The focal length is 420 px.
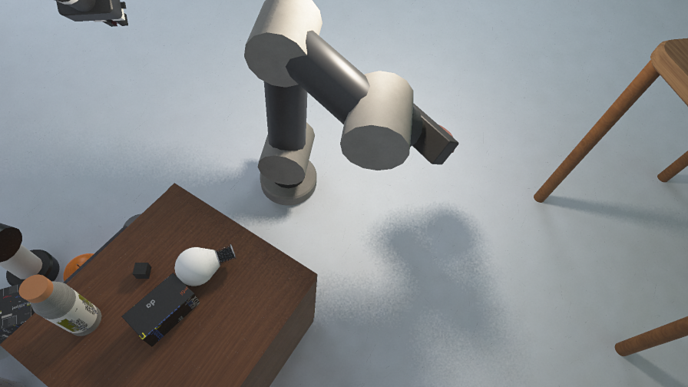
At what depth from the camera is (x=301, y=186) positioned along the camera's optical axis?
992 mm

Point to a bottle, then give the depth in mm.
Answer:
[61,305], 512 mm

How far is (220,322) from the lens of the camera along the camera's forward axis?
614mm

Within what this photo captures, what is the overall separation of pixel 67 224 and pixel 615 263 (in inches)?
49.59

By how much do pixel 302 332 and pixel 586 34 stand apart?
141.5 cm

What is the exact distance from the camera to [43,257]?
0.85 metres

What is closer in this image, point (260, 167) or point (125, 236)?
point (125, 236)

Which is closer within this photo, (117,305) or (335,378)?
(117,305)

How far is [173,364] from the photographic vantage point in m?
0.58

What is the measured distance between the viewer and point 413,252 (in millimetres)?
962

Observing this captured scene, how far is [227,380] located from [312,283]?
17.9 centimetres

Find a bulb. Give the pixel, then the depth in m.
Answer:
(200, 264), 0.605 m

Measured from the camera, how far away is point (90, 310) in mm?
572

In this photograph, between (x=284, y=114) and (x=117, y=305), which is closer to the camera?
(x=117, y=305)

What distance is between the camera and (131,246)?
2.187 ft

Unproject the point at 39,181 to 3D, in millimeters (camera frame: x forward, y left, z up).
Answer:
(982, 714, 28)

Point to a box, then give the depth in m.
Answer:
[161,309], 0.577 m

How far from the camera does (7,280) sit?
822 mm

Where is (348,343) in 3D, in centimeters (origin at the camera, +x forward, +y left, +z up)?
(84.1, -0.8, -30.1)

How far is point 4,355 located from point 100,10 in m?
0.65

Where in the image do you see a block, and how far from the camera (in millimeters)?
(142,270), 627 millimeters
